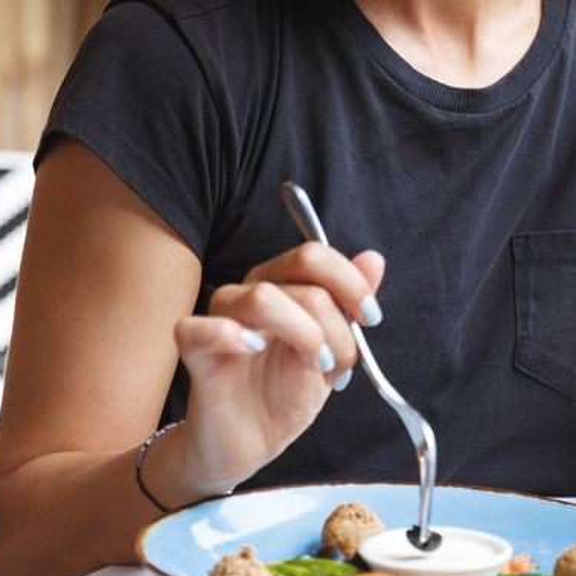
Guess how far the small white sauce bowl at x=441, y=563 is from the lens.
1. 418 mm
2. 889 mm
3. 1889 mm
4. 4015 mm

2

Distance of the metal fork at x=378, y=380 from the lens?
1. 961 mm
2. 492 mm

1

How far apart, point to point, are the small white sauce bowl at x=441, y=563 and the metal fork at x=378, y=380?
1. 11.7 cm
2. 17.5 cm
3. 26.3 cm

1

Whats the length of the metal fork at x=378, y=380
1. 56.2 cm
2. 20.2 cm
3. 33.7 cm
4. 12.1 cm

2

